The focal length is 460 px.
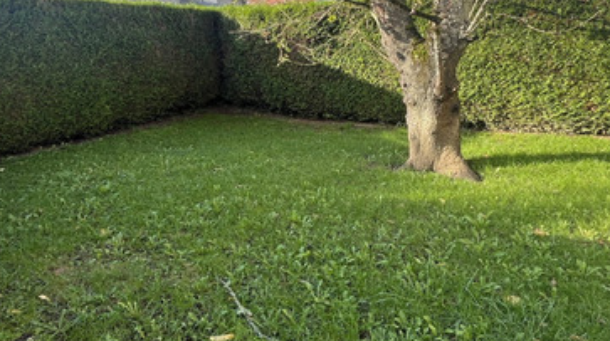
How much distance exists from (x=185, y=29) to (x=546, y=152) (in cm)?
756

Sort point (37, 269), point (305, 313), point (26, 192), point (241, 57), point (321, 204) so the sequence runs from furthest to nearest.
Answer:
point (241, 57) > point (26, 192) > point (321, 204) > point (37, 269) > point (305, 313)

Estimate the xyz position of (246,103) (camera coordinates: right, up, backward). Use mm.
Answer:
(-1409, 1674, -10984)

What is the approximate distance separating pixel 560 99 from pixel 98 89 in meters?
8.04

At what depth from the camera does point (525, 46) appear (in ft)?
24.3

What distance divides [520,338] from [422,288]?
0.59 m

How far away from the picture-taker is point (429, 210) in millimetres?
4024

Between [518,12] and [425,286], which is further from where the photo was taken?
[518,12]

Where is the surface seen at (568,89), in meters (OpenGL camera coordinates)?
(4.28, 1.33, -7.26)

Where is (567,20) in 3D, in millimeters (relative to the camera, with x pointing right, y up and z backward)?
(3768, 2159, -6302)

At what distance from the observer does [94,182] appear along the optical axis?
5.29 metres

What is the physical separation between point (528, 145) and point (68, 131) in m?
7.54

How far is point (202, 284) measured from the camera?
2.90 meters

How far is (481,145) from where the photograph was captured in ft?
22.9

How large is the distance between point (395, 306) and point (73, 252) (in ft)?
7.76

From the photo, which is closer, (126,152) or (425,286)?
(425,286)

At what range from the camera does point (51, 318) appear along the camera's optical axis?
2683mm

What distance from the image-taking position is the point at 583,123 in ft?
24.1

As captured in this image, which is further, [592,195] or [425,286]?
[592,195]

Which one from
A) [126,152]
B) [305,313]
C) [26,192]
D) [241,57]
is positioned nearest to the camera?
[305,313]

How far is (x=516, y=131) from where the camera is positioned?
26.0 ft

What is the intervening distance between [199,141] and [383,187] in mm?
4048

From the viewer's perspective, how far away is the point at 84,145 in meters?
7.81
